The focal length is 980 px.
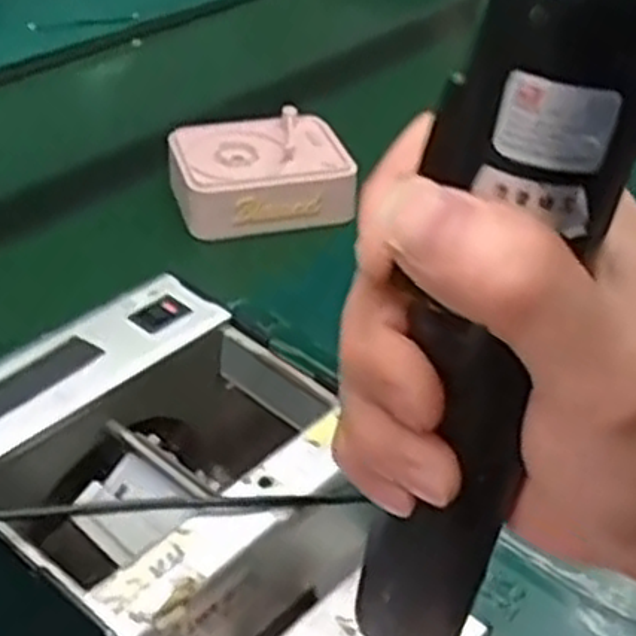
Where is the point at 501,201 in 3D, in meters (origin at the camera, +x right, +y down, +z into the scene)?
(0.036, -0.023, 0.191)

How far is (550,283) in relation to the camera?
0.183m

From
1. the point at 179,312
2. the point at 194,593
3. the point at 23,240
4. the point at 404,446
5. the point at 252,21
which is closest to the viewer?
the point at 404,446

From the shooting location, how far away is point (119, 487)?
350 mm

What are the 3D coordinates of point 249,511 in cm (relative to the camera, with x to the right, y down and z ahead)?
(-2.2, 6.1, 31.2)

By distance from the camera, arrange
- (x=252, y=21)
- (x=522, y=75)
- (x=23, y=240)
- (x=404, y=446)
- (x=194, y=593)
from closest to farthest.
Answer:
(x=522, y=75) → (x=404, y=446) → (x=194, y=593) → (x=23, y=240) → (x=252, y=21)

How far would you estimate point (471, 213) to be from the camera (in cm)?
18.8

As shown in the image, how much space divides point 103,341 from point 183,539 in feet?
0.310

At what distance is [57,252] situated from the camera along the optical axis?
2.503 ft

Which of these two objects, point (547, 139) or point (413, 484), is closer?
point (547, 139)

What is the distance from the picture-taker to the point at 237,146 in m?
0.733

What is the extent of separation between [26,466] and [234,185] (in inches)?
14.94

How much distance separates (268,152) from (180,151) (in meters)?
0.064

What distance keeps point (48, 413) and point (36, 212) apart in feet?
1.490

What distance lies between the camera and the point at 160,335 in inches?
14.58

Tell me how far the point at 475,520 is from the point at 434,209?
0.119 meters

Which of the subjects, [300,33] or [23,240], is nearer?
[23,240]

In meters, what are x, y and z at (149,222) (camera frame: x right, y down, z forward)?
(-0.131, -0.074, 0.774)

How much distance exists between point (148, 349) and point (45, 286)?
42.3cm

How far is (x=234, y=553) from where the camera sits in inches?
11.84

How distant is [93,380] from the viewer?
350mm

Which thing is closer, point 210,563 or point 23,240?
point 210,563

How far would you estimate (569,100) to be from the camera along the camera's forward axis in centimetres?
17.7
